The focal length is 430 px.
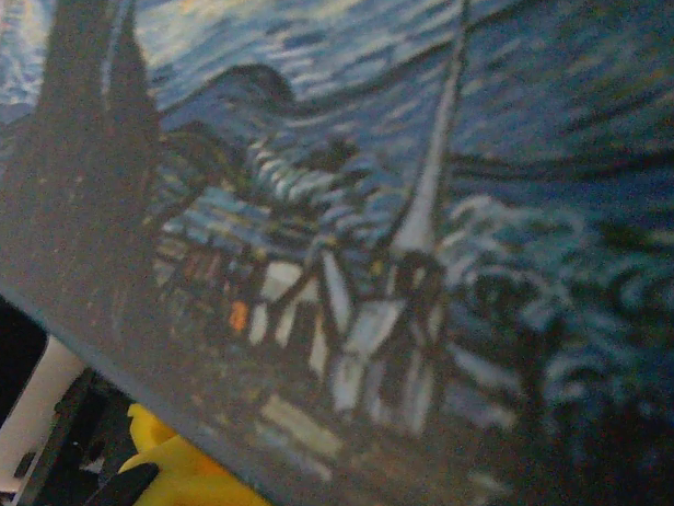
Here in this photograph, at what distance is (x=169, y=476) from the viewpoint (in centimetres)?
6.1

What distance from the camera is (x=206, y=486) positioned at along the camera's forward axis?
60mm

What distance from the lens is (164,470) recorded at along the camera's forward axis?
0.063 metres

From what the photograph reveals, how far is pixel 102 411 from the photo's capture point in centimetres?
13.1

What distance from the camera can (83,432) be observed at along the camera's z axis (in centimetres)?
12.9
